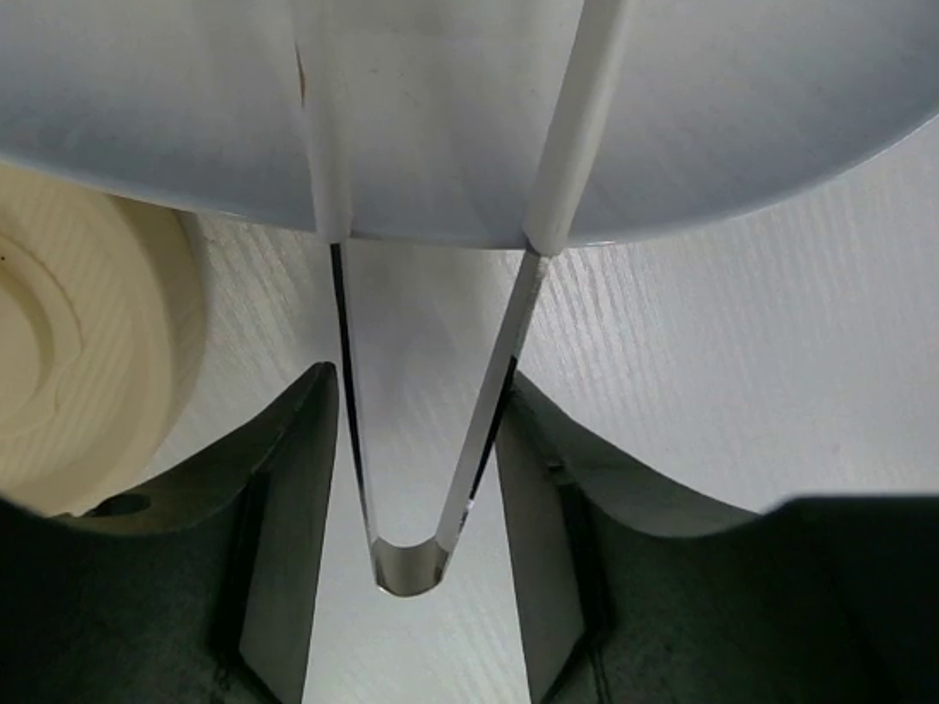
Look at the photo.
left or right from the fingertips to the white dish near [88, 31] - left
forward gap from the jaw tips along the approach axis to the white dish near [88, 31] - 1.6 in
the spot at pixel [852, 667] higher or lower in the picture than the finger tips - lower
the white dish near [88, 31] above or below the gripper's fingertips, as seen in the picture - above
